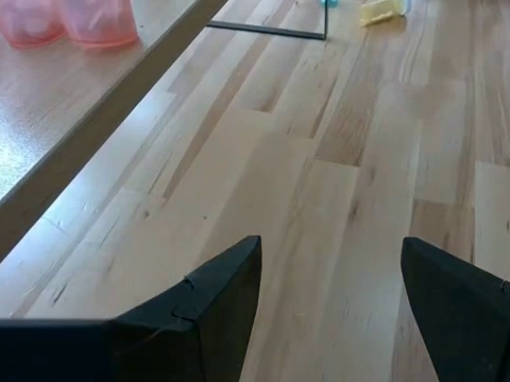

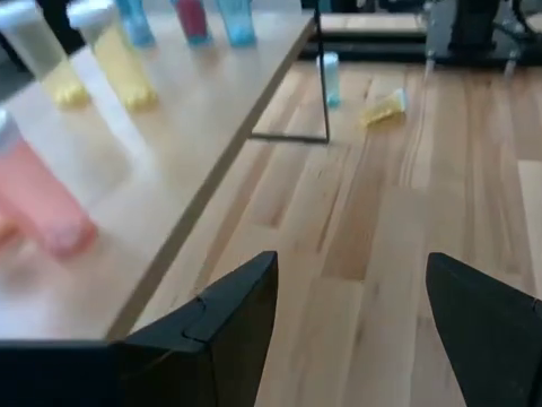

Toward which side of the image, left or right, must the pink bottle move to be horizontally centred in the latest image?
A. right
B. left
A. right
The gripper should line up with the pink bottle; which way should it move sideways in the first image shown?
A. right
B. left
B. left
